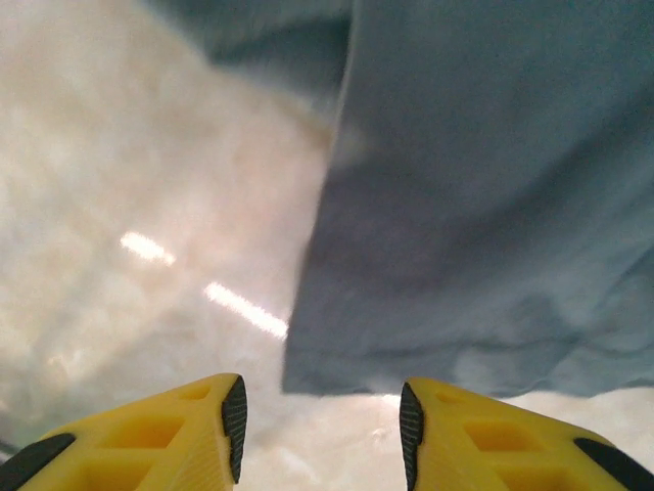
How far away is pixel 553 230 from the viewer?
15.0cm

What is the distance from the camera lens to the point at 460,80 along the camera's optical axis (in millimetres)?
132

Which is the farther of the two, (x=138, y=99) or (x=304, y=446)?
(x=304, y=446)

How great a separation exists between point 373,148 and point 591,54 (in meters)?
0.08

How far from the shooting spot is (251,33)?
0.405 ft

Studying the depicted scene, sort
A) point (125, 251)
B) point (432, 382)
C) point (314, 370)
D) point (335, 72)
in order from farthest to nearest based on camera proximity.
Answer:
point (314, 370)
point (125, 251)
point (335, 72)
point (432, 382)

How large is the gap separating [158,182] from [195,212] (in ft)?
0.05

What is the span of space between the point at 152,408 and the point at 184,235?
0.285 ft

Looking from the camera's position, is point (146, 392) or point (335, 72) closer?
point (335, 72)

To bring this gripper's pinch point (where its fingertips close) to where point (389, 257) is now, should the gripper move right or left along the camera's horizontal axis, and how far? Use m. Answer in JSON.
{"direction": "right", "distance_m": 0.027}

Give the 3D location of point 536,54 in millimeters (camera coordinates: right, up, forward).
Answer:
(71, 63, 130)

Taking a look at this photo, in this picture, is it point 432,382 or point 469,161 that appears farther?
point 469,161

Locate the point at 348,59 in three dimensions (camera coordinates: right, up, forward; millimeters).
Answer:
(9, 60, 127)

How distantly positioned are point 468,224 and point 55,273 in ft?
0.52

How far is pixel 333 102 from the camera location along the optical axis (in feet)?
0.45

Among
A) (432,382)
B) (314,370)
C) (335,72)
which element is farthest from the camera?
(314,370)

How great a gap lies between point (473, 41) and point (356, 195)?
0.06 metres

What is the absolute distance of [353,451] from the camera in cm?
18.6

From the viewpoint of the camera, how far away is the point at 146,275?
154 mm

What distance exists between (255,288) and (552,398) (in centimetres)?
14.7

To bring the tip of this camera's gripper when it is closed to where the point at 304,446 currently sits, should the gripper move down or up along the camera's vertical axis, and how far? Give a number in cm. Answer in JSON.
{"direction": "down", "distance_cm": 5.6}

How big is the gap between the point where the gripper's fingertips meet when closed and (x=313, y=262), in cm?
7.0

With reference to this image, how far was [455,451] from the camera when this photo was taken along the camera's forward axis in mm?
61

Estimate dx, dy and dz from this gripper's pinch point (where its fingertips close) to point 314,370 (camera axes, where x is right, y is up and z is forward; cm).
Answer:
(-0.3, -1.7, 7.7)

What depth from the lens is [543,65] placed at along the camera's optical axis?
131 mm

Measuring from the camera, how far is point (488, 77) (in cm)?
13.2

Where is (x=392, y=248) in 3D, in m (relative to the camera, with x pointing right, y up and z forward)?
(0.028, 0.000, 0.158)
